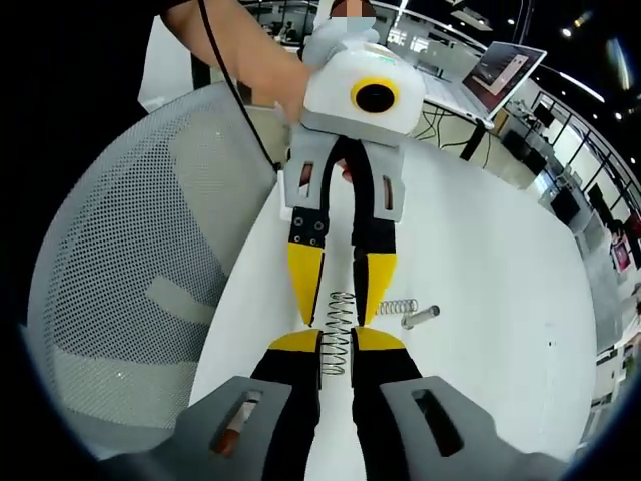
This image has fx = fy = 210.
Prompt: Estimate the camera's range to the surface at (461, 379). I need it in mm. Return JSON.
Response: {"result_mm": 181}

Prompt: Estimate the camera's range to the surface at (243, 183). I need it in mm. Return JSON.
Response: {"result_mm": 259}

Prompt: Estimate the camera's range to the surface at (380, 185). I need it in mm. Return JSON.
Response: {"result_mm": 139}

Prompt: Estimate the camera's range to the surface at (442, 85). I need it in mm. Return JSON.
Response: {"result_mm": 414}

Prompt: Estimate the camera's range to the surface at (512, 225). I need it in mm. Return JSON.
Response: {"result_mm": 365}

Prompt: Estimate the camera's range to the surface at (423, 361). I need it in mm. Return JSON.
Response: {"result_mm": 194}

